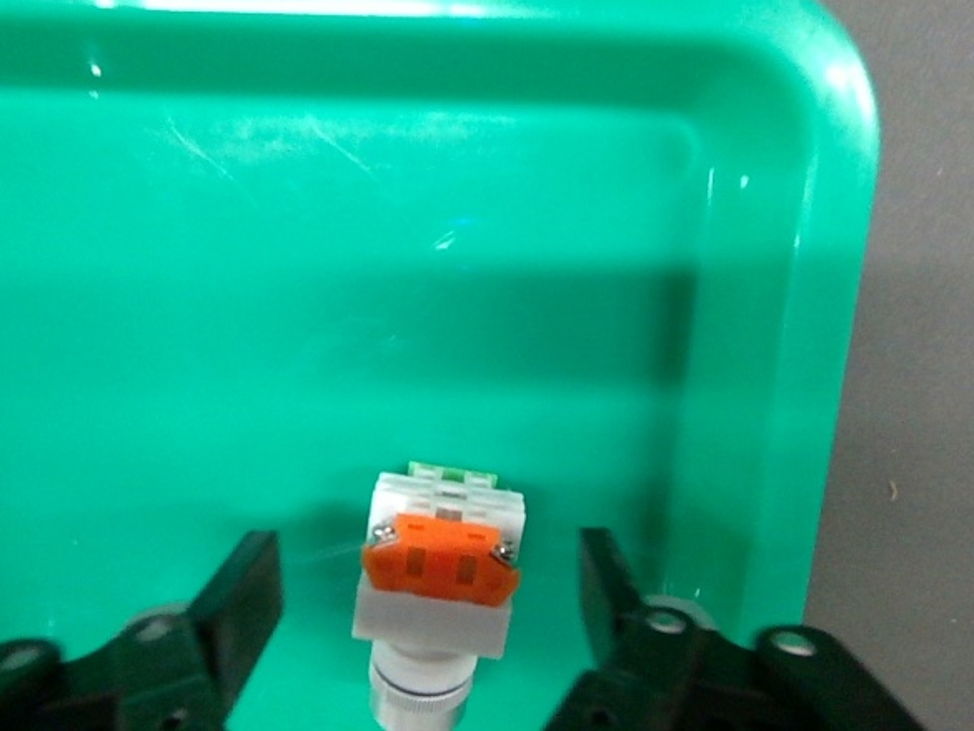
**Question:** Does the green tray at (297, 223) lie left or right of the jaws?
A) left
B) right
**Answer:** A)

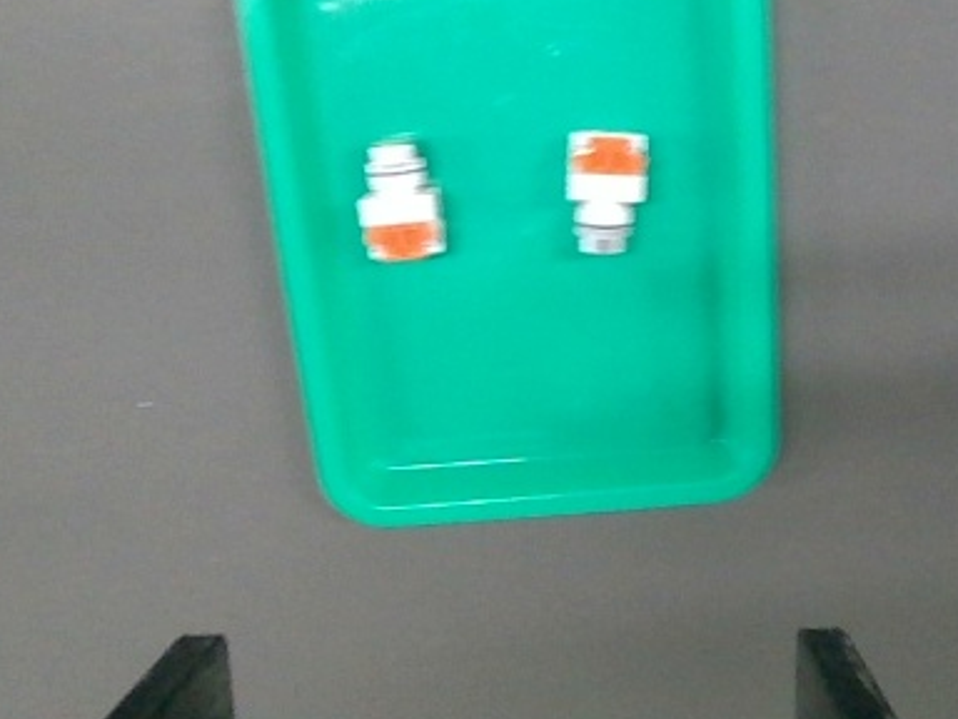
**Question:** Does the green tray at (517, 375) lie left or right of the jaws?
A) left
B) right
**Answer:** A)

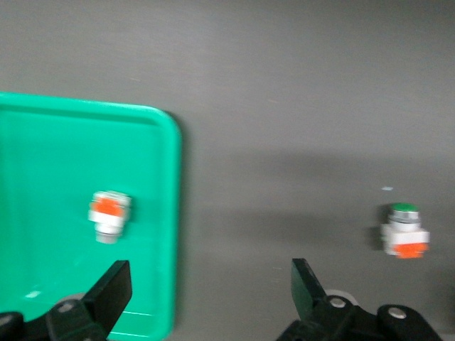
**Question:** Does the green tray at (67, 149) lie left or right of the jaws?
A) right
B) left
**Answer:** B)

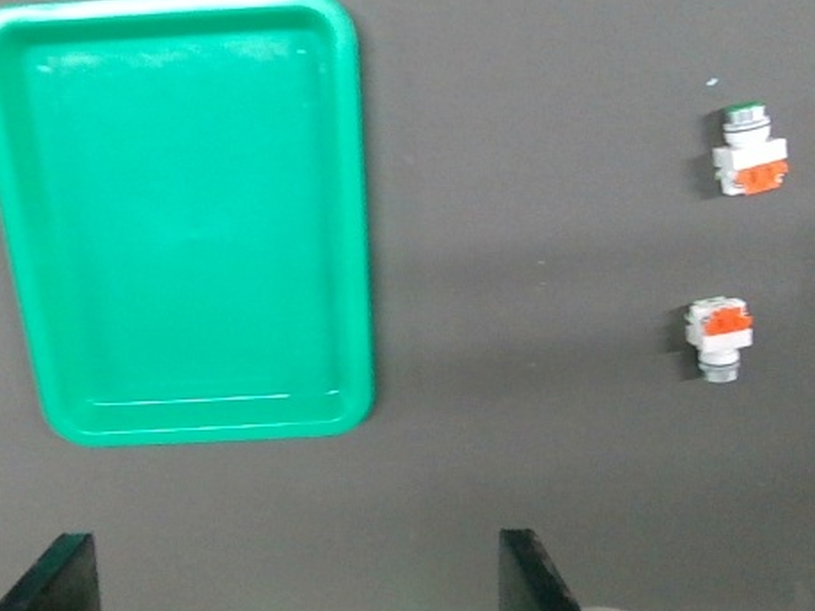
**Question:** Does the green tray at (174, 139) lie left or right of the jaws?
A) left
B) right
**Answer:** A)

